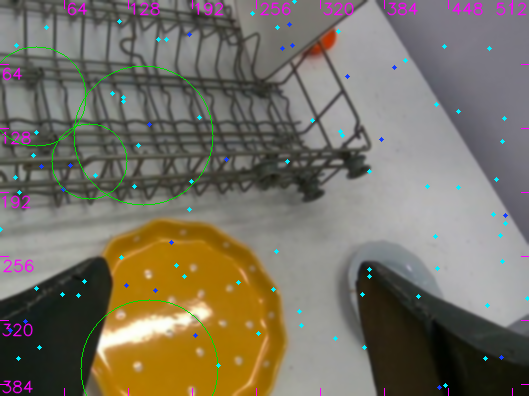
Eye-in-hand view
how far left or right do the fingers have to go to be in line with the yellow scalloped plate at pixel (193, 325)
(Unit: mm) left by 46
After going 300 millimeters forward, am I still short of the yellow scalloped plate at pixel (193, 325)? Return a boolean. false
